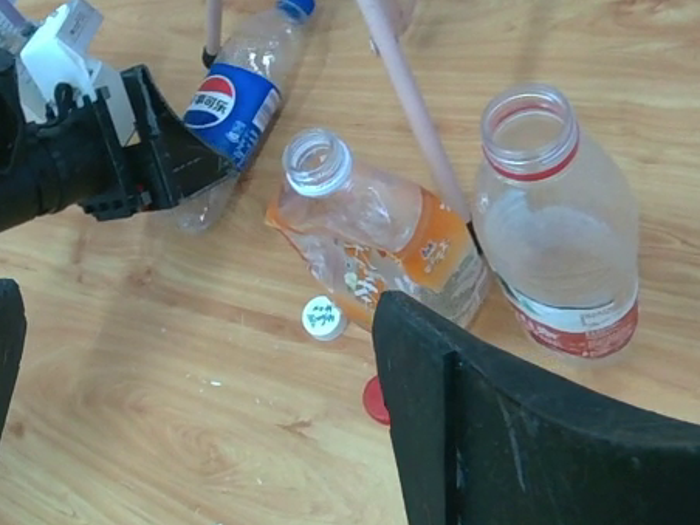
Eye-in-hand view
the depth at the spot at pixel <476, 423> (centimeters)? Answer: ~9.3 centimeters
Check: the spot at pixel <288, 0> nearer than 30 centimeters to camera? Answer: nope
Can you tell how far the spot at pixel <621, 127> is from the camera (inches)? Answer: ~18.3 inches
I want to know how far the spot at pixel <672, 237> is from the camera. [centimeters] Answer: ~43.0 centimeters
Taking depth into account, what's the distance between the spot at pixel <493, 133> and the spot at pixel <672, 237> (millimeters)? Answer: ~235 millimeters
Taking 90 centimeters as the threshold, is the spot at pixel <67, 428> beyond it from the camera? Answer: nope
